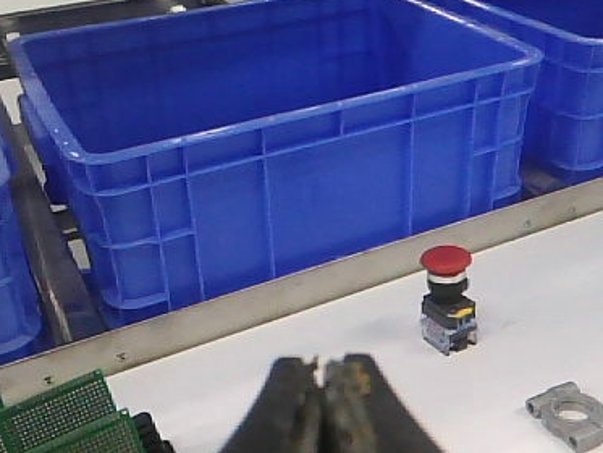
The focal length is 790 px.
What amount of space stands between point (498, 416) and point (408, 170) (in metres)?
0.24

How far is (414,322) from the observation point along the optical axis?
0.66 meters

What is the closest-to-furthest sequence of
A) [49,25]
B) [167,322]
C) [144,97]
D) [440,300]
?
[440,300] < [167,322] < [144,97] < [49,25]

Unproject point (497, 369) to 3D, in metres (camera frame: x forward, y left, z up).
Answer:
(0.586, -0.145, -0.106)

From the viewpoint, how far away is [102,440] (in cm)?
41.3

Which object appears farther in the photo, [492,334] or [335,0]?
[335,0]

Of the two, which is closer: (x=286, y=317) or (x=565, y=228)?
(x=286, y=317)

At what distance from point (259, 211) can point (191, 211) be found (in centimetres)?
6.0

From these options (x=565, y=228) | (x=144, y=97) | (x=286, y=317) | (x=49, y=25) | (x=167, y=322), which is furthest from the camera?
(x=49, y=25)

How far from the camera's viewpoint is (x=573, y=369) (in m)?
0.57

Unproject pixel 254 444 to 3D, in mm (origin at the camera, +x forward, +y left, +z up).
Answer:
(95, 6, -26)

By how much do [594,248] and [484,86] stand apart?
0.623ft

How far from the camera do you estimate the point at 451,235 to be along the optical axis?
0.75 meters

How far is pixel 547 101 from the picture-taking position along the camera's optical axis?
0.81m

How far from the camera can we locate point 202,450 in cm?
54.3

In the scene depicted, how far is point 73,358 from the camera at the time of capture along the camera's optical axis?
0.63 m

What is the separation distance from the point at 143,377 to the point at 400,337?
0.21 meters

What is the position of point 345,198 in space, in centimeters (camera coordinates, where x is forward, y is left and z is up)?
(68.5, -3.8, 2.5)

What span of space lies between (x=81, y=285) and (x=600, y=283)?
1.467 ft

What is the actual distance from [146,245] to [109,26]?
322 millimetres

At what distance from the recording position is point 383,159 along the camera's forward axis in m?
0.68

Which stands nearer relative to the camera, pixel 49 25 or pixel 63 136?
pixel 63 136

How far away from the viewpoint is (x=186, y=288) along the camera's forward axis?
65.8 centimetres
